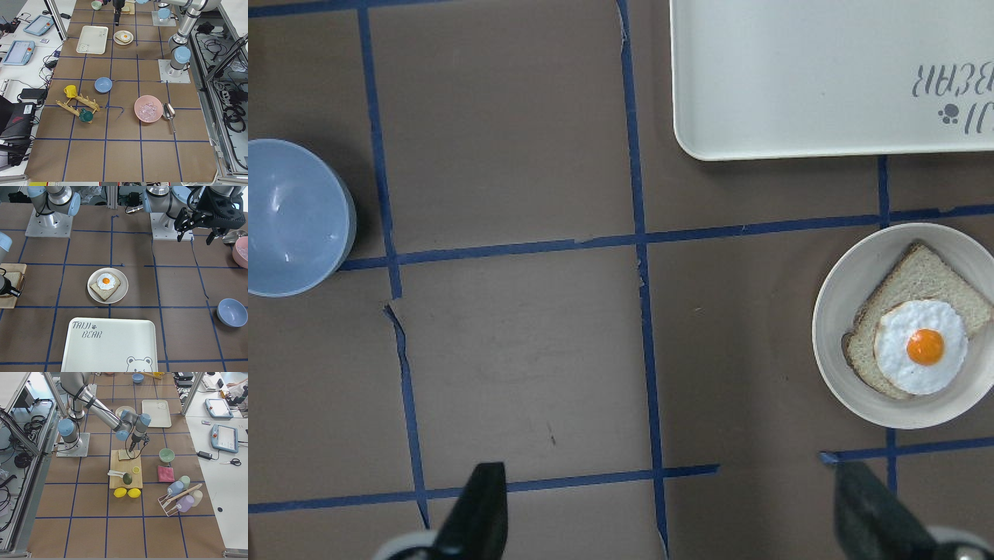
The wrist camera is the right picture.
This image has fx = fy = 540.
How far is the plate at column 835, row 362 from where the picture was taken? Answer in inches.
20.8
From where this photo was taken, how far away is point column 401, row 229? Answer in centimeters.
51.4
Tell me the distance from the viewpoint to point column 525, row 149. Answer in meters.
0.510
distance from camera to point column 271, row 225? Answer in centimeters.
50.4
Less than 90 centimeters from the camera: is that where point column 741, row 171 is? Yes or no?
Yes
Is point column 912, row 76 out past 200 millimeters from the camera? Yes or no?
Yes
